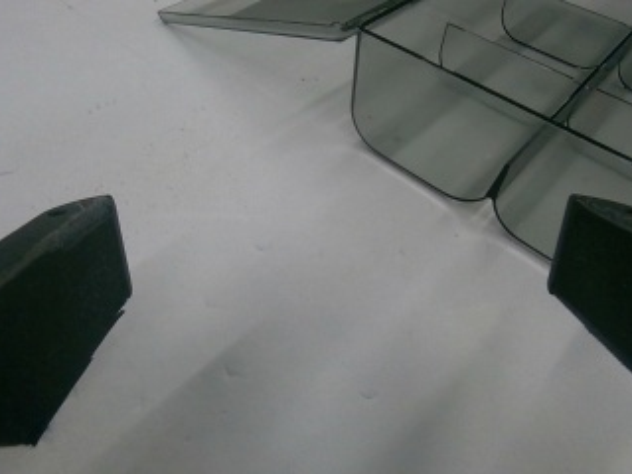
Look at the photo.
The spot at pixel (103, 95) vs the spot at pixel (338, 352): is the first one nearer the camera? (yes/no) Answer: no
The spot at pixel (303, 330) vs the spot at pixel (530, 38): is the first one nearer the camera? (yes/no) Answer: yes
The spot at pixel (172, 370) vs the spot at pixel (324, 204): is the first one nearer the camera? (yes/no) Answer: yes
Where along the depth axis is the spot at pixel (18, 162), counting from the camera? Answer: 15.5 cm
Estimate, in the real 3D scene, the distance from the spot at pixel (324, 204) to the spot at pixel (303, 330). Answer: 4.8 cm
